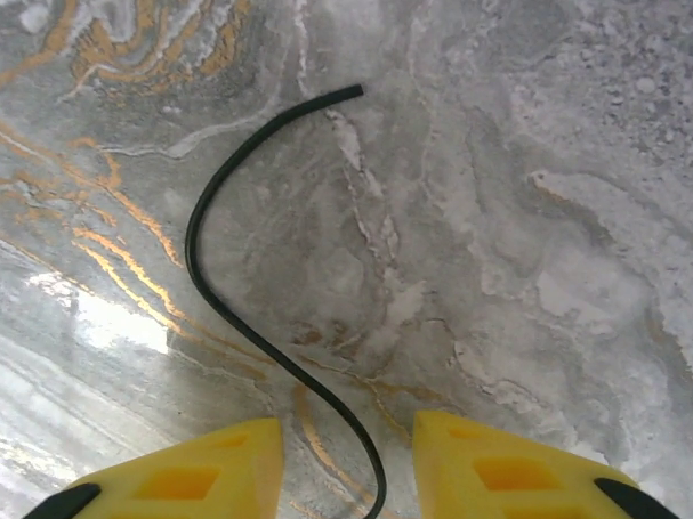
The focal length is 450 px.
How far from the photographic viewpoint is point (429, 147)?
7.8 cm

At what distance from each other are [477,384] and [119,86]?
8.6 cm

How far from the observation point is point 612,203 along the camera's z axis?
0.08m

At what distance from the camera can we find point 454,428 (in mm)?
81

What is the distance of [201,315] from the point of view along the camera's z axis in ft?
0.27

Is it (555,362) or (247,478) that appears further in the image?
(555,362)

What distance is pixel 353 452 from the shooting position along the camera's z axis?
0.310 feet

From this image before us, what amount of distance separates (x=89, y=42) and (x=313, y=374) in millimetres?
69

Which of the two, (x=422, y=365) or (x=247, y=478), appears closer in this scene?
(x=247, y=478)

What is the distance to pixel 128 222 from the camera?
0.252ft

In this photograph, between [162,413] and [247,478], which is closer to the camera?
[247,478]

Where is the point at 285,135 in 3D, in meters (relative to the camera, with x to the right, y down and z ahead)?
(-0.010, -0.021, 0.075)

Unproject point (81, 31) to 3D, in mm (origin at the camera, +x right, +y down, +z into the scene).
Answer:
(-41, -35, 68)

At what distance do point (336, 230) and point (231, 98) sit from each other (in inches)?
1.11

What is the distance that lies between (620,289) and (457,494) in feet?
0.18

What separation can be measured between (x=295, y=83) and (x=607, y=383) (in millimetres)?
88

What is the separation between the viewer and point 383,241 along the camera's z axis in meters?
0.08

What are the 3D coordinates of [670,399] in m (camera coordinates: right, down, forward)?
(0.072, 0.031, 0.098)

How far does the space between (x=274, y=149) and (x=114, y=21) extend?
0.101ft

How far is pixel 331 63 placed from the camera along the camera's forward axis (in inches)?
2.86

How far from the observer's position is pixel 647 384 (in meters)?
0.10
